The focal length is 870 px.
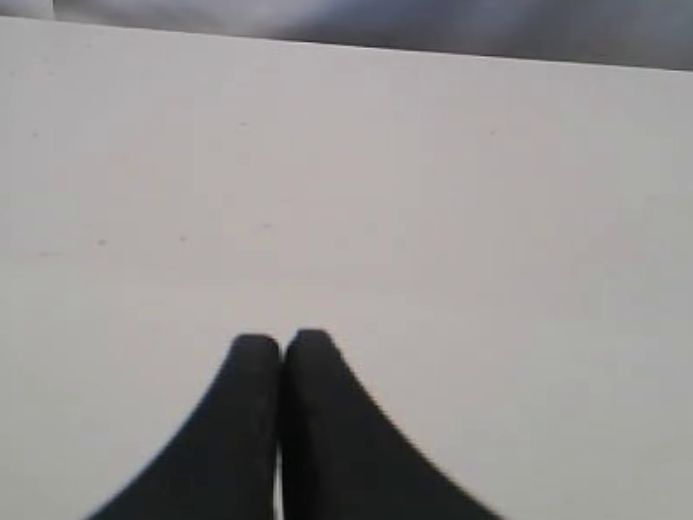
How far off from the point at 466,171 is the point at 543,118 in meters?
0.100

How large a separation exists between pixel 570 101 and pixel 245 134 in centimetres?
23.9

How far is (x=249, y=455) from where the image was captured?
8.4cm

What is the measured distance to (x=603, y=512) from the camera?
34.4 centimetres

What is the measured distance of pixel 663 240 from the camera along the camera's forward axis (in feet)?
1.625

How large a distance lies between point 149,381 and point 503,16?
1.989 feet

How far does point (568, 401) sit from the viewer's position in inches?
15.31

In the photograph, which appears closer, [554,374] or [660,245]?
[554,374]

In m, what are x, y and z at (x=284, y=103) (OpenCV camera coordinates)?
(-0.044, -0.112, 0.611)

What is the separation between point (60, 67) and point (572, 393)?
44.5cm

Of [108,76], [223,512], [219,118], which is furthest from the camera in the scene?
[108,76]

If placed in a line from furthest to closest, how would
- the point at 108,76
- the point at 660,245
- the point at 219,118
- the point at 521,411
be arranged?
the point at 108,76, the point at 219,118, the point at 660,245, the point at 521,411

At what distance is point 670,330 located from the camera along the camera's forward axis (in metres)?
0.432

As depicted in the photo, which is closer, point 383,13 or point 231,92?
point 231,92

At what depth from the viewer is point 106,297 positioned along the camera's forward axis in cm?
42.3

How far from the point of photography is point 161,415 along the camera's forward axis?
36.4cm

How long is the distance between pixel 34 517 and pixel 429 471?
0.276 metres

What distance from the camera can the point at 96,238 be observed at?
461 mm

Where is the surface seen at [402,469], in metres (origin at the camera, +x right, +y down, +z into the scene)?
(0.005, 0.019, 0.084)

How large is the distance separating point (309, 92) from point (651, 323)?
0.298 m

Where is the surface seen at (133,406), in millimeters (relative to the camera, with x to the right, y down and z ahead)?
(-90, 62, 366)

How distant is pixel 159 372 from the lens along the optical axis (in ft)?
1.259

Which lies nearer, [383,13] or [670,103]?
[670,103]
